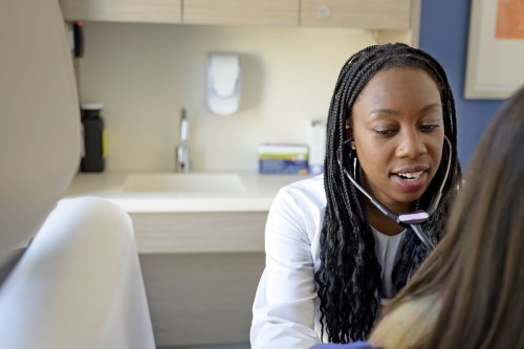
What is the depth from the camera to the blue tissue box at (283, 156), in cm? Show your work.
Opposite edges: (258, 158), (308, 159)
Actual size parallel to the image plane ≈ 20.2 cm
Apparent size = sqrt((308 - 258)^2 + (159 - 158)^2) = 50 px
Focal length ≈ 670 px
Distance from the camera = focal length * actual size / apparent size = 670 * 20.2 / 50 = 270.7 cm
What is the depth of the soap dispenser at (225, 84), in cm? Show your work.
Opposite edges: (224, 53), (223, 115)
Actual size parallel to the image plane ≈ 24.2 cm
Apparent size = sqrt((224 - 223)^2 + (115 - 53)^2) = 62 px
Distance from the camera = focal length * actual size / apparent size = 670 * 24.2 / 62 = 261.5 cm
